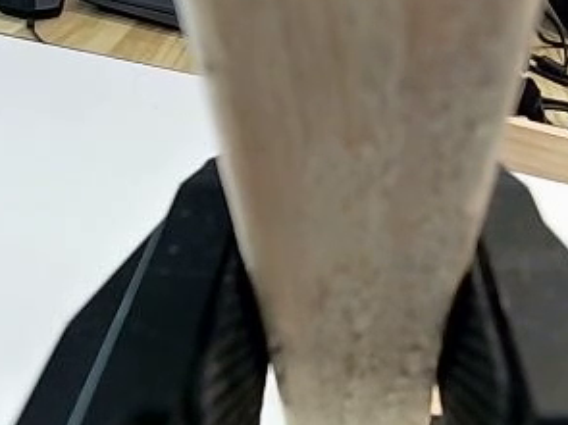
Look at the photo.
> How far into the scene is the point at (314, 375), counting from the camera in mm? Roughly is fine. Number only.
76
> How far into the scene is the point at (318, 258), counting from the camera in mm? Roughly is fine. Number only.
62
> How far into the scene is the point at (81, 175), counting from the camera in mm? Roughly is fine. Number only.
392
